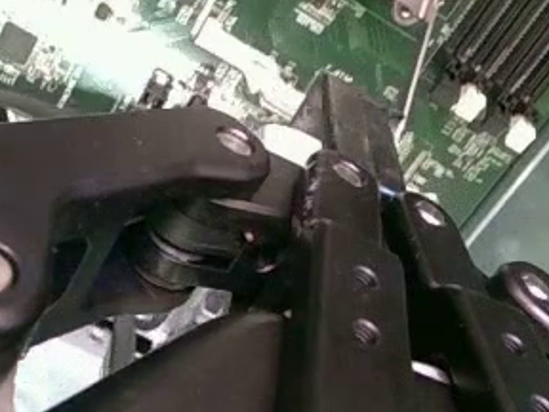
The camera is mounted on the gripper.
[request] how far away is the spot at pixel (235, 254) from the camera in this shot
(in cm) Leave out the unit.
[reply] 11.3
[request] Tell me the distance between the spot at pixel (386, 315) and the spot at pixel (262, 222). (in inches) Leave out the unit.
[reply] 1.1
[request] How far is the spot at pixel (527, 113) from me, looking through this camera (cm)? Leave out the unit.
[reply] 23.9
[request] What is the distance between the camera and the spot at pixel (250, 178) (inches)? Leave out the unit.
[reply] 4.3
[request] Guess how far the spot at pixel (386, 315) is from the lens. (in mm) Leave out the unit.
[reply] 88
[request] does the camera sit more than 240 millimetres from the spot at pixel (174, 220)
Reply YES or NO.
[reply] NO
